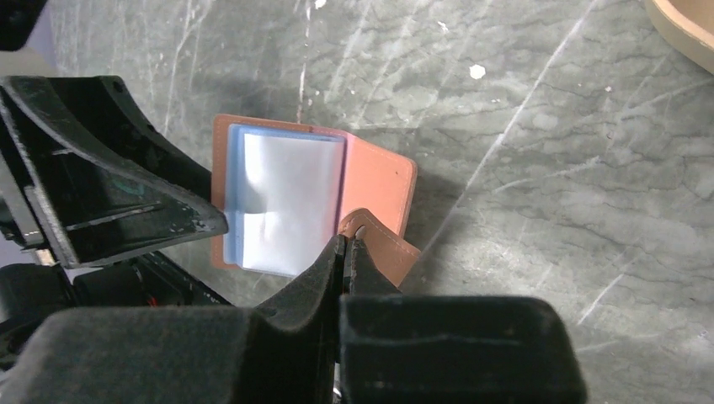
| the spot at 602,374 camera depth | 16.3 centimetres |
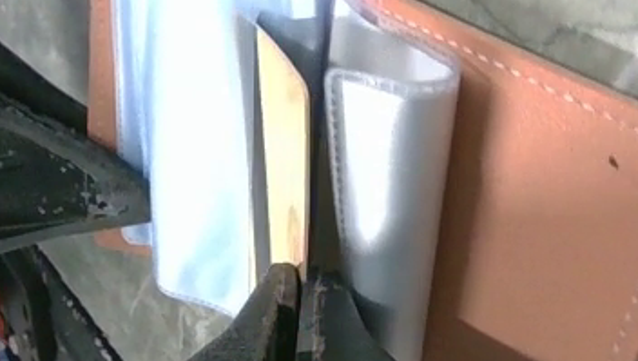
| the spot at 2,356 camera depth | 50.0 centimetres |
